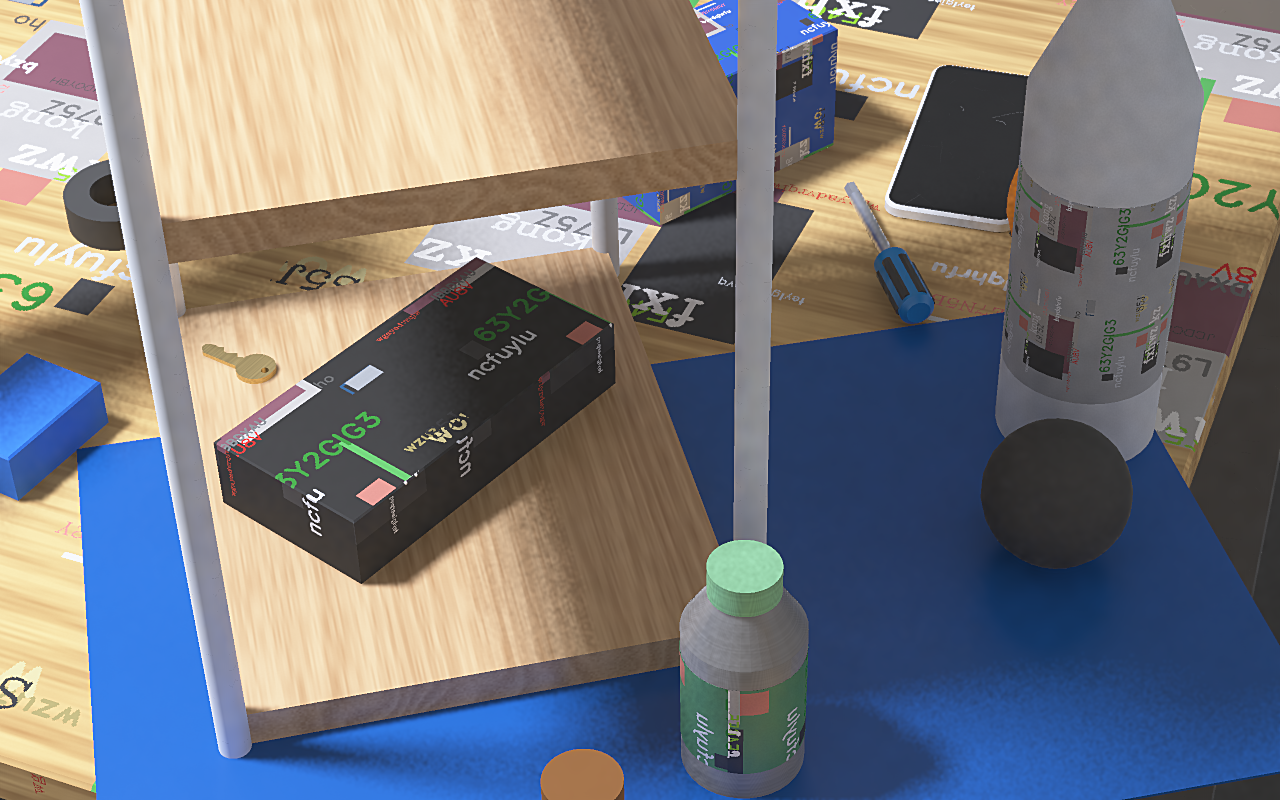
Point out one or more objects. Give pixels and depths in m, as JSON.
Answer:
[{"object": "box", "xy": [415, 417], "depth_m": 1.116}, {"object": "ball", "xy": [1056, 493], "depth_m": 1.069}]

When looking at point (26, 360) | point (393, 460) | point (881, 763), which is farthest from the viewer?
point (26, 360)

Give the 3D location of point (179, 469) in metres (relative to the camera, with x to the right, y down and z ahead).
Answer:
(-0.173, 0.026, 0.931)

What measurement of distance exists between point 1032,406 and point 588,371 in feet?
0.682

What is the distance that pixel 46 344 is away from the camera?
1253 millimetres

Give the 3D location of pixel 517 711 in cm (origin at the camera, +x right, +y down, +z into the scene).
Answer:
(-5.2, 13.2, 105.2)

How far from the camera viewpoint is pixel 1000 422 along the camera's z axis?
1.184 m

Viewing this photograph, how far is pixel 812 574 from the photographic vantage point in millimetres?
1113

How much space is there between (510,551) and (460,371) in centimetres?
9.3

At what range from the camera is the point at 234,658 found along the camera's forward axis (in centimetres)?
100.3

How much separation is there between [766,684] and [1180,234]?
11.62 inches

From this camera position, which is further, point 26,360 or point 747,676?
point 26,360

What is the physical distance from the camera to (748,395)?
974mm

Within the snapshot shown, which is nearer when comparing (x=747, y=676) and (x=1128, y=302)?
(x=747, y=676)

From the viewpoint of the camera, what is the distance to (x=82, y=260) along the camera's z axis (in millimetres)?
1308

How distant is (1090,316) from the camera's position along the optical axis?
1106 mm

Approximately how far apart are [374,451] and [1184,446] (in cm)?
38.5

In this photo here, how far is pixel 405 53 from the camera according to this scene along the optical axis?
0.953 meters
